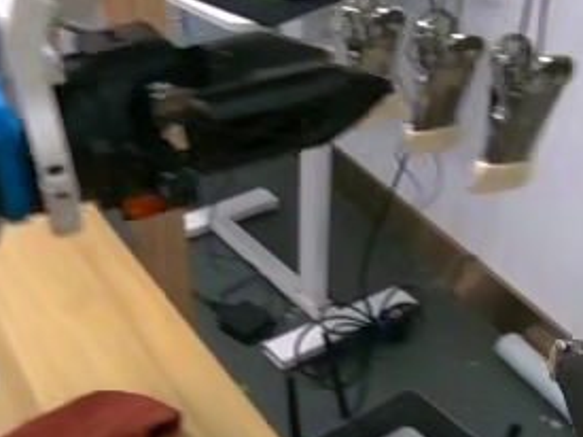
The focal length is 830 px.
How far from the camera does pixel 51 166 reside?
0.26 meters

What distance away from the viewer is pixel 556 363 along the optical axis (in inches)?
4.30

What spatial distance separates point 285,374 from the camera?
1339 millimetres

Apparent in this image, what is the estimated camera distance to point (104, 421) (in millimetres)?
405

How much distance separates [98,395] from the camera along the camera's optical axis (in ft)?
1.39

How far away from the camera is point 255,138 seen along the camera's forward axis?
27.5 centimetres

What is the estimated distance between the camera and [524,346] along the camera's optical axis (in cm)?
131.7

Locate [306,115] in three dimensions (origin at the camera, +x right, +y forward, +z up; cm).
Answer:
(0.4, 27.8, 3.3)

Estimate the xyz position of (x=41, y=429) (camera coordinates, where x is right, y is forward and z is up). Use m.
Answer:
(-0.127, 0.402, -0.107)

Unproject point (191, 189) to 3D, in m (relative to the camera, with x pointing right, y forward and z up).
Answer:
(-0.033, 0.273, 0.009)

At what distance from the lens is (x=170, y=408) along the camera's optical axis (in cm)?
41.2

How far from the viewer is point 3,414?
423mm
